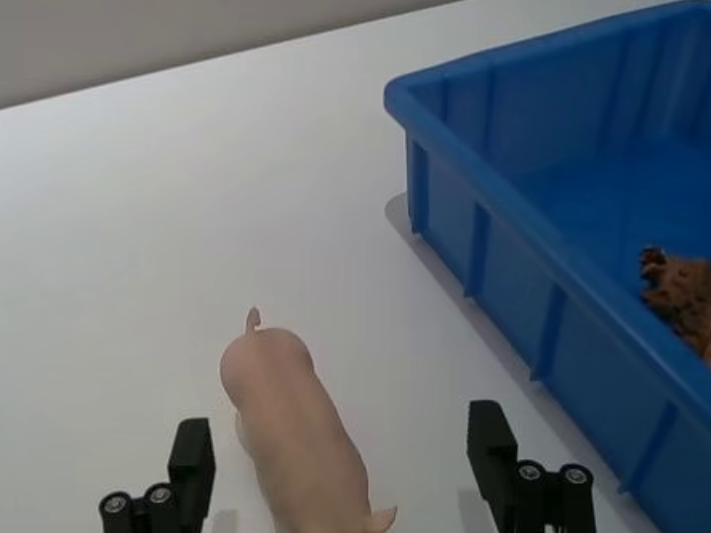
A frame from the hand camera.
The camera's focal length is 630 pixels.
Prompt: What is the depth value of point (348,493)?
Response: 16.1 cm

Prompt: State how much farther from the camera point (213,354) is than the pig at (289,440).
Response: 8.7 cm

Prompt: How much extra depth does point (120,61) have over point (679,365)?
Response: 27.1 cm

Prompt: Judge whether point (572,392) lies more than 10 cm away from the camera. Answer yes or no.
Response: yes

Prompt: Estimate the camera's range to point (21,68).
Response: 39.9 cm

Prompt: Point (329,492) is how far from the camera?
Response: 16.0 cm

